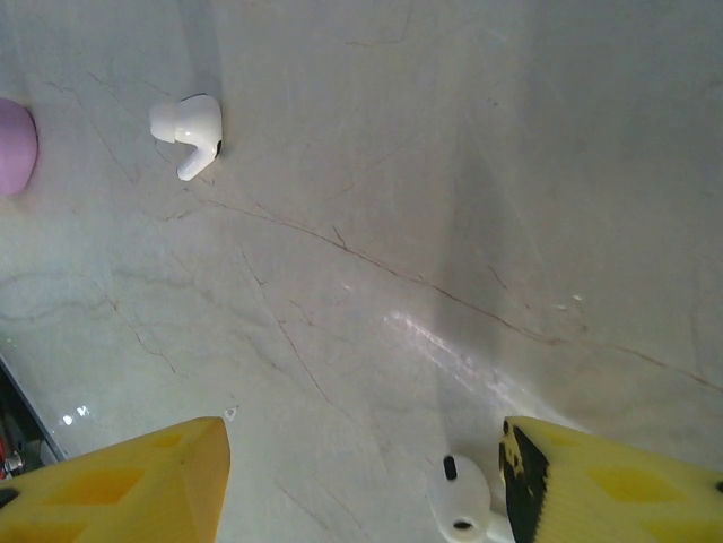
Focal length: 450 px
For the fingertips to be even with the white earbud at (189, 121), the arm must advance eight centimetres.
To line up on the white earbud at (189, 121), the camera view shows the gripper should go up.
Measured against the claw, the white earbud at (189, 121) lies left.
